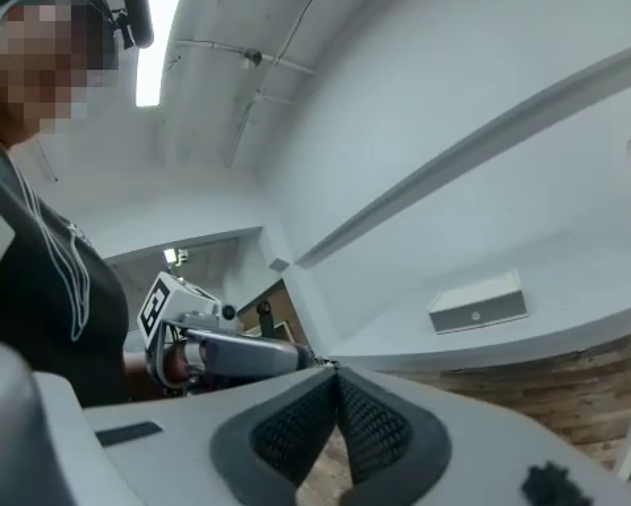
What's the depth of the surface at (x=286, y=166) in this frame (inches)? 94.1
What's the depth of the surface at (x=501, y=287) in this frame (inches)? 13.6
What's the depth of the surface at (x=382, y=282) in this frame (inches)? 69.8
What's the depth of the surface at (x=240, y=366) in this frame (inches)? 5.9
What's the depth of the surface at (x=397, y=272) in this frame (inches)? 63.9
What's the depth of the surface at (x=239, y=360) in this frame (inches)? 5.9
